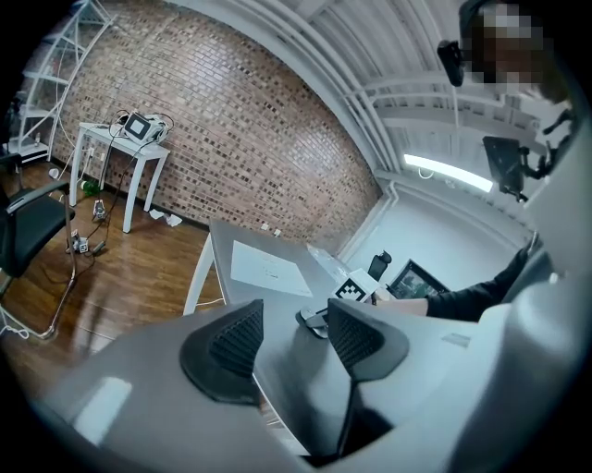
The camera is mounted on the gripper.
The camera is separated from the mouse at (314, 320) by 0.3 meters.
Along the camera's viewing axis, the spot at pixel (309, 166) is 1.9 meters out.
Along the camera's viewing axis, the spot at pixel (261, 289) is 0.4 meters out.
Looking through the camera, the spot at pixel (357, 185) is about 2.6 meters away.
The spot at pixel (261, 289) and the spot at pixel (357, 185) are 2.8 meters apart.
The 3D distance between the mouse at (314, 320) and the spot at pixel (202, 133) comes to 1.9 meters.
In this image, the depth of the spot at pixel (285, 232) is roughly 2.4 meters.
Between the spot at pixel (413, 228) and the spot at pixel (202, 133), the one lying at greater depth is the spot at pixel (413, 228).
